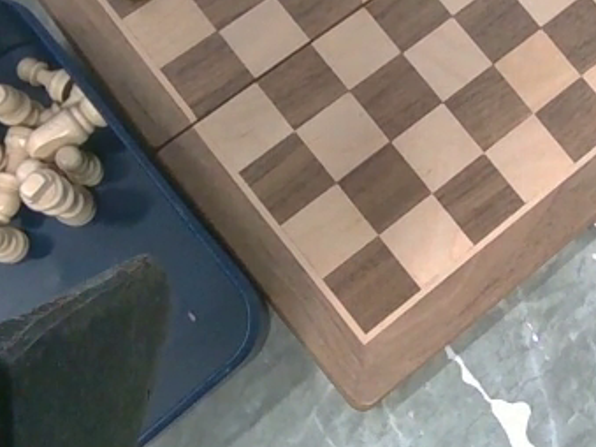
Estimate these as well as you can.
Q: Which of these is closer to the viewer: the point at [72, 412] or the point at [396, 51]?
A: point at [72, 412]
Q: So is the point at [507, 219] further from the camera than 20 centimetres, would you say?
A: Yes
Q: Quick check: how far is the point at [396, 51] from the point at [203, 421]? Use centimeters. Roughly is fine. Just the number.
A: 19
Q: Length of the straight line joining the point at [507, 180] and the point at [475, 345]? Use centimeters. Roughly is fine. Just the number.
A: 8
